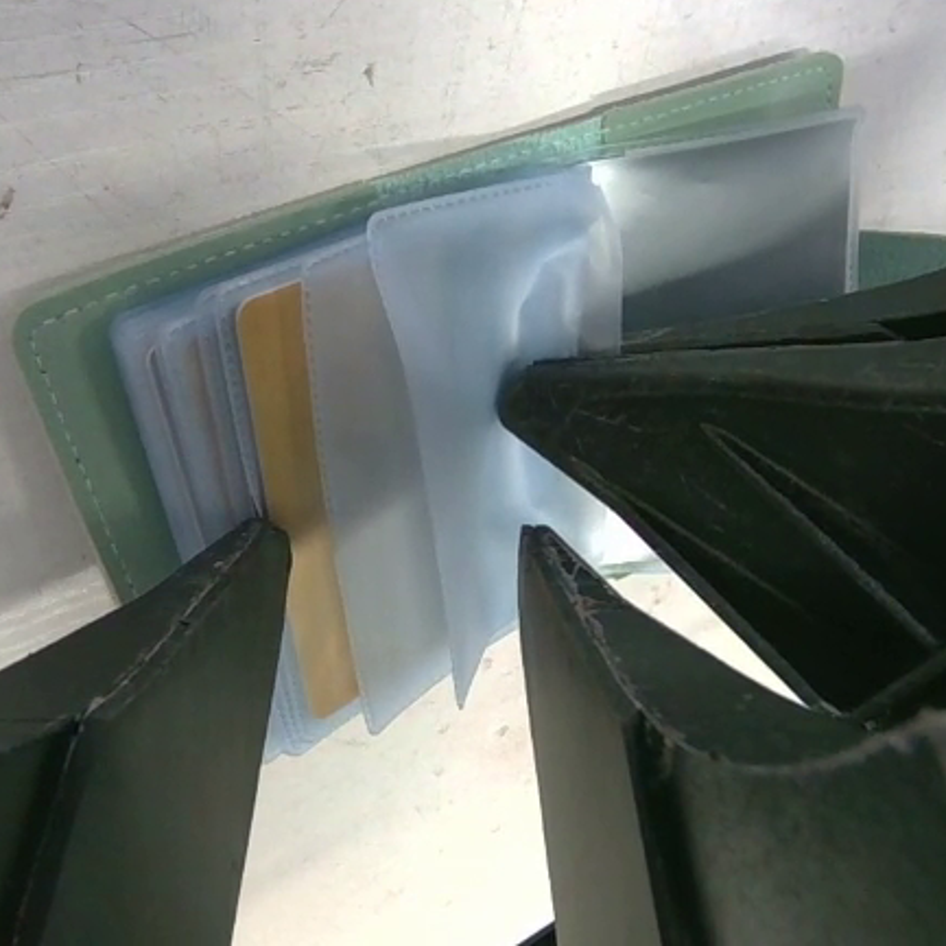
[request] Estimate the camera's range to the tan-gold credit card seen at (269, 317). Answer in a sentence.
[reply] That's 14.2cm.
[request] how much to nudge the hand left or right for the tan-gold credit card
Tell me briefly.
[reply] Looks like 1.9cm to the left.
